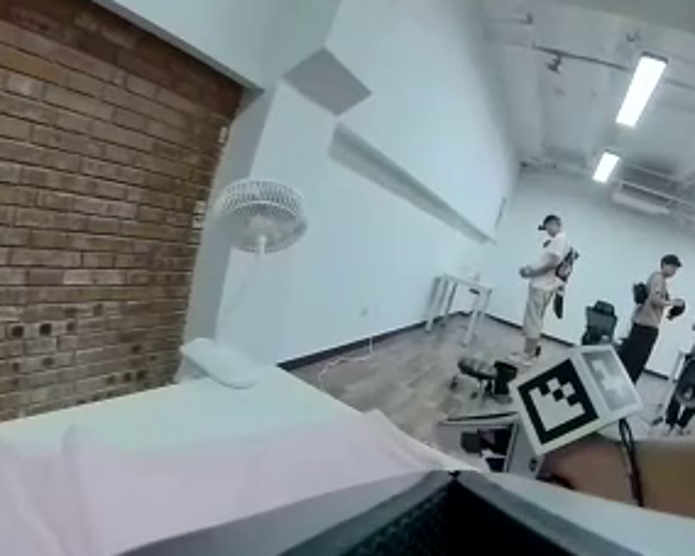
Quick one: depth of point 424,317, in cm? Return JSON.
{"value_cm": 442.0}
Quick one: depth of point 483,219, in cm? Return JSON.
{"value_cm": 467.9}
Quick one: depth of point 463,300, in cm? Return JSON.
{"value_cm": 545.3}
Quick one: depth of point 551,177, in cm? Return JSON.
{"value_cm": 503.5}
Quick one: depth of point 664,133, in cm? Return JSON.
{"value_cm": 311.3}
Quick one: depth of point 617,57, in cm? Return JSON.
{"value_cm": 244.2}
